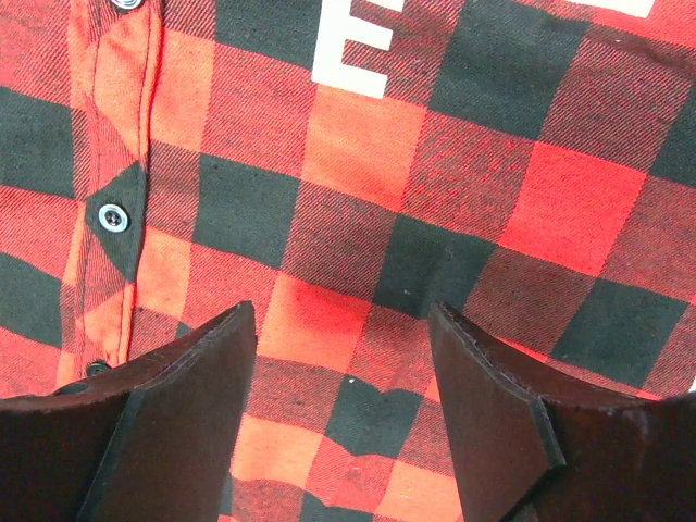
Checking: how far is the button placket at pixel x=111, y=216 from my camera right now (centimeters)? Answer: 17.8
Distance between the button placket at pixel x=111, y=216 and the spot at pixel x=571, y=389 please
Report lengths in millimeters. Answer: 180
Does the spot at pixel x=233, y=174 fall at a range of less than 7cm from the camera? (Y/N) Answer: N
